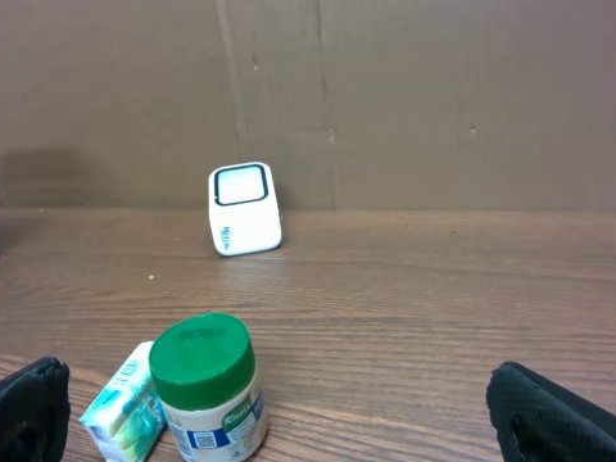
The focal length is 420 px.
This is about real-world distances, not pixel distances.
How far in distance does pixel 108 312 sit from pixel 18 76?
550 mm

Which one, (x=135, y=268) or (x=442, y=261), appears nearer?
(x=442, y=261)

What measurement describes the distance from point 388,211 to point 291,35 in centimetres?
28.4

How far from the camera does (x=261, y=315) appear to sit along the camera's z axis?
0.429m

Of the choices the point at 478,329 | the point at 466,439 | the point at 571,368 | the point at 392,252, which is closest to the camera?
the point at 466,439

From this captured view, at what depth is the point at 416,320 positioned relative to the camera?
0.396 metres

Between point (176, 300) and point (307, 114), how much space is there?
32.2cm

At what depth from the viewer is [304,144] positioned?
62.7cm

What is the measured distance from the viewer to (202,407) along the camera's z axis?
24.4 cm

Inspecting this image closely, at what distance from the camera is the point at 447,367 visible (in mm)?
340

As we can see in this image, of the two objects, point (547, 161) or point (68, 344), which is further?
point (547, 161)

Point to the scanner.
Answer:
[241, 209]

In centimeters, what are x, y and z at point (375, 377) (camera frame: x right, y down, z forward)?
(5.4, 11.8, 33.7)

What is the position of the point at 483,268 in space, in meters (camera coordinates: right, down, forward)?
(0.192, 0.042, 0.464)

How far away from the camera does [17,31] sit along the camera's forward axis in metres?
0.687

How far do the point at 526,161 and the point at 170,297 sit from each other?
48.1 centimetres

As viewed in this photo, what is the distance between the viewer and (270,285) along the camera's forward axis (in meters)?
0.478

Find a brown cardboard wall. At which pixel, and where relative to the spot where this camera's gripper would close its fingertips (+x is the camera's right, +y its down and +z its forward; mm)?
(399, 89), offset (125, -223, 460)

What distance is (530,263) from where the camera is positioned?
46.2 centimetres
